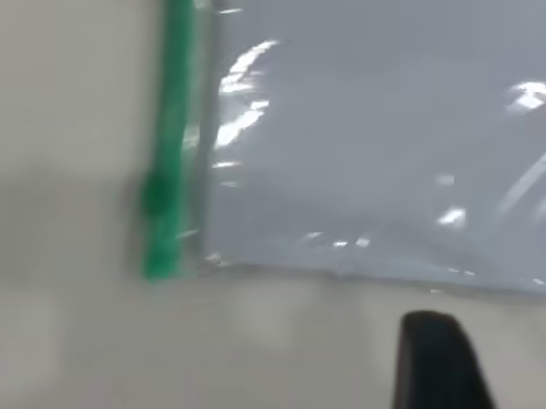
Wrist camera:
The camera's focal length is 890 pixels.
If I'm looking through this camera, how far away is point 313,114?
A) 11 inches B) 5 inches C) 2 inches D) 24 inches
A

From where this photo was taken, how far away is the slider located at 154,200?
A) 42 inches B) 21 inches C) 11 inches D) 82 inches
C

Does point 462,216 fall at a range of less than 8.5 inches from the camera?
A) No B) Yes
A

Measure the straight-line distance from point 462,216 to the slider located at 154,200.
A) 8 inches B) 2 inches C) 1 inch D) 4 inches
D

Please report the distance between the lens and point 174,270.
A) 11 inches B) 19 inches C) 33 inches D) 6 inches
A

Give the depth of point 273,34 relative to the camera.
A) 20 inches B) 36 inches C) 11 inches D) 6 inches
C

